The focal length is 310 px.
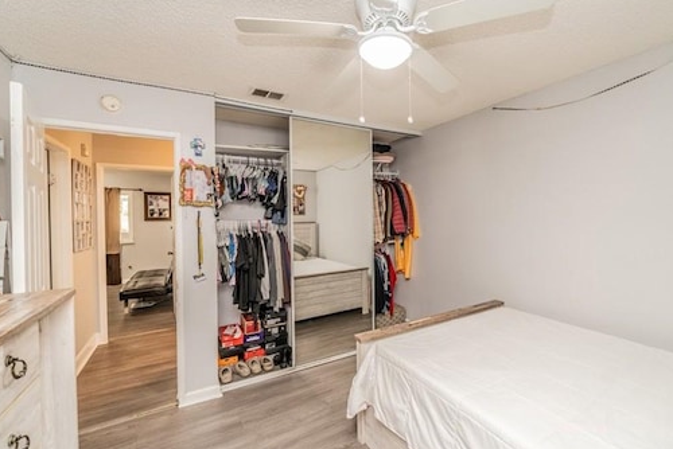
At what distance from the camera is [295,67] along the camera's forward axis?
2016 mm

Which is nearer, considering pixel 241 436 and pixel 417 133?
pixel 241 436

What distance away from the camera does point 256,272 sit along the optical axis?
2819 millimetres

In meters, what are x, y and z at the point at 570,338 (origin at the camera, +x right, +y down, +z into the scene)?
(1.50, 0.72, 1.90)

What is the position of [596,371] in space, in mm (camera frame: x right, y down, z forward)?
(1320, 738, 1497)

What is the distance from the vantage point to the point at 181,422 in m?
2.32

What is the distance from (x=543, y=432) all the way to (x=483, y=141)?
2.38m

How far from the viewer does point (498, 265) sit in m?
2.70

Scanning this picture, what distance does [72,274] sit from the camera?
3078 mm

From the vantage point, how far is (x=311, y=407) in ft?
7.88

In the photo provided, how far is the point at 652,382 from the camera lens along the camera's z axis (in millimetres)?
1384

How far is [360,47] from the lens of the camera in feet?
3.81

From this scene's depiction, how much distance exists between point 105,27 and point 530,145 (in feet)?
9.59

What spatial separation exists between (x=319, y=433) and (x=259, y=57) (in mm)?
2463

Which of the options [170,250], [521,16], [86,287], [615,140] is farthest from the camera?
[170,250]

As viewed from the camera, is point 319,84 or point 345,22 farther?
point 319,84

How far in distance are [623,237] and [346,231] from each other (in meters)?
2.23

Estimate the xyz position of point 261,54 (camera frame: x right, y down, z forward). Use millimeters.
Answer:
(-442, -1038, 1850)

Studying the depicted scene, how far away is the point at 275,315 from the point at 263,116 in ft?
6.31

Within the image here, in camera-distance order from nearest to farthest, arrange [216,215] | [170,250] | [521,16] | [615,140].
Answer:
[521,16] < [615,140] < [216,215] < [170,250]

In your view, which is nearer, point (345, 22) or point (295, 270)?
point (345, 22)

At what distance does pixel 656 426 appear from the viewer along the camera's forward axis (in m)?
1.11

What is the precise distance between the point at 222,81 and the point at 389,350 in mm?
2153
